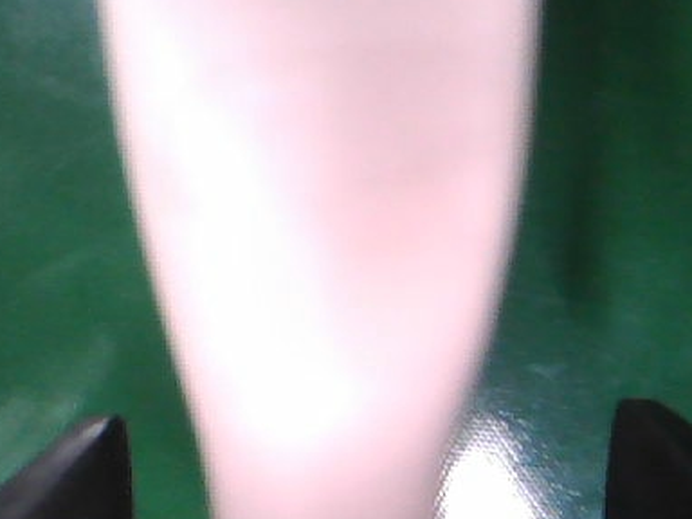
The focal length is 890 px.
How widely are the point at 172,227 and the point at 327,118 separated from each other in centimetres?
1.9

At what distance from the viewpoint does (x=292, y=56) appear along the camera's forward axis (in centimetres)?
7.5

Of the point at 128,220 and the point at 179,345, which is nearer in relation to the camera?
the point at 179,345

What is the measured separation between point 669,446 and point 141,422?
9.3cm

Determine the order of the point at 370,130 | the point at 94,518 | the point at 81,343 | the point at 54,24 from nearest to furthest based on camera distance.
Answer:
1. the point at 370,130
2. the point at 94,518
3. the point at 54,24
4. the point at 81,343

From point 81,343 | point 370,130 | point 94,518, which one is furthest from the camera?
point 81,343

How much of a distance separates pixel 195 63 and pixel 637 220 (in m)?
0.087

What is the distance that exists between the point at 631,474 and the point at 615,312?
39mm

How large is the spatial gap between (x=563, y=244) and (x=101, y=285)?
0.077 m

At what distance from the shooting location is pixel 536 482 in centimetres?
16.1

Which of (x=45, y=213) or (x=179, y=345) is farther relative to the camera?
(x=45, y=213)

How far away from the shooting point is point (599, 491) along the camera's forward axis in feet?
0.529

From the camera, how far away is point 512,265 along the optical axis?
5.71 inches

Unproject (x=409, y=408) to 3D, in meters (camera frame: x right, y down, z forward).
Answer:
(0.006, 0.014, 0.086)

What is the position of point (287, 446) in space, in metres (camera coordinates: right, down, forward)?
(-0.006, 0.018, 0.088)

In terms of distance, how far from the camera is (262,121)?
0.256ft

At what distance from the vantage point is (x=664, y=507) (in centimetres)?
10.4

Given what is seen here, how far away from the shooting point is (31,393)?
0.524 ft

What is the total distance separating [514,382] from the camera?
0.504 ft

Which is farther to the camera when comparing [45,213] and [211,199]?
[45,213]

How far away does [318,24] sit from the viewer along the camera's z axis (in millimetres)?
74

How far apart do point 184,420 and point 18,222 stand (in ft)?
0.147

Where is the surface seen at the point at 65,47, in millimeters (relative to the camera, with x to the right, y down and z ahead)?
(-42, -32, 135)
